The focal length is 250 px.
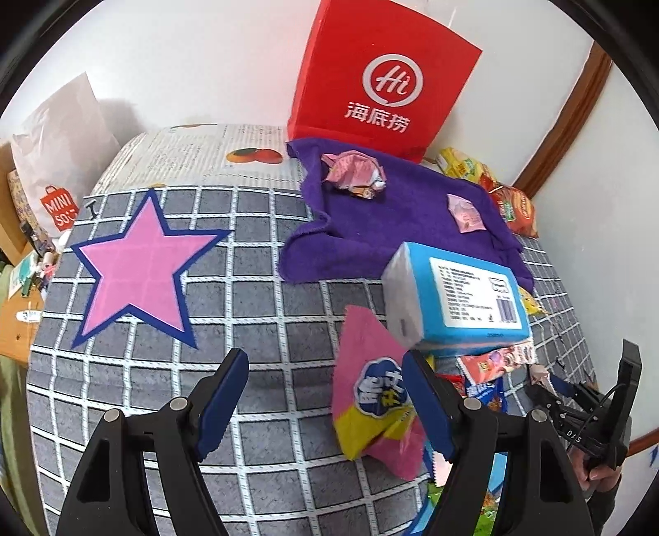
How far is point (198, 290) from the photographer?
19.9 centimetres

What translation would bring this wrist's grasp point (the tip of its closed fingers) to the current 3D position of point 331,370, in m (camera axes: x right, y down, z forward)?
(0.005, 0.032, 0.063)

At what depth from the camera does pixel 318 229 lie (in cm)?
20.9

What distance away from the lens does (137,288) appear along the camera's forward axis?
181 mm

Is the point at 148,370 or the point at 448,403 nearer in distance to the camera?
the point at 448,403

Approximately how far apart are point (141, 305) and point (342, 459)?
20.4 cm

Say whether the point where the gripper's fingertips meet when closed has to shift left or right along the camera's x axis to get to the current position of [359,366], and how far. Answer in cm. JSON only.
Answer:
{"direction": "right", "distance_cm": 2.2}

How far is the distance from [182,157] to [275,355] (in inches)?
12.06

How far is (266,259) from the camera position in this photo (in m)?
0.23

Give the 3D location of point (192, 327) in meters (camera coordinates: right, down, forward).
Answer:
(-0.106, 0.033, 0.181)

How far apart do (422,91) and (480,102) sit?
0.27 metres

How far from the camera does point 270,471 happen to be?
0.456 ft

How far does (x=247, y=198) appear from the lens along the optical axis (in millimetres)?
266

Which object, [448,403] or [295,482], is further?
[295,482]

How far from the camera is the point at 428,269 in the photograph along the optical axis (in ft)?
0.65

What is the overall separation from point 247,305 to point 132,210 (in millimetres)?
184

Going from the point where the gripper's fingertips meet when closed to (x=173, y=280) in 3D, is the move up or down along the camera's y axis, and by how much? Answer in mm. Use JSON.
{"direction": "up", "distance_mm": 40}

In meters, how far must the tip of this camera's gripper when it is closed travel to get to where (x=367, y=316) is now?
0.05

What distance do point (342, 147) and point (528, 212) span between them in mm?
434

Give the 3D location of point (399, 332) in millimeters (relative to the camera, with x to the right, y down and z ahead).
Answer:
(63, 39, 204)

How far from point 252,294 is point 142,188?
20.0cm

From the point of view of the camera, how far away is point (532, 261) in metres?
0.40

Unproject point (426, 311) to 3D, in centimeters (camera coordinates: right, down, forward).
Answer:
(7.5, 1.9, 17.7)

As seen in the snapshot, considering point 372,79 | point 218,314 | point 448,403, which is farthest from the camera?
point 372,79

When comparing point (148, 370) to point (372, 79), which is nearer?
point (148, 370)

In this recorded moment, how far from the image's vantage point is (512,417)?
0.06 meters

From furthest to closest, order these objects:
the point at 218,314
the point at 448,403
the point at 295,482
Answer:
the point at 218,314, the point at 295,482, the point at 448,403
